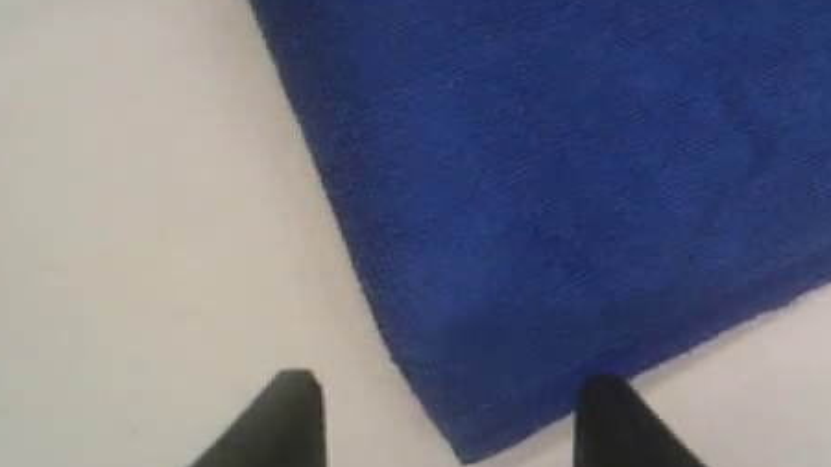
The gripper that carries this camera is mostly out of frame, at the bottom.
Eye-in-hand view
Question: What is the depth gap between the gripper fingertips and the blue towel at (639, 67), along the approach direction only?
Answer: around 6.9 centimeters

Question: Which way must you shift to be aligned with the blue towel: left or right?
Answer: right

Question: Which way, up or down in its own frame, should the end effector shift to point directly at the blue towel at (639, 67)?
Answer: up

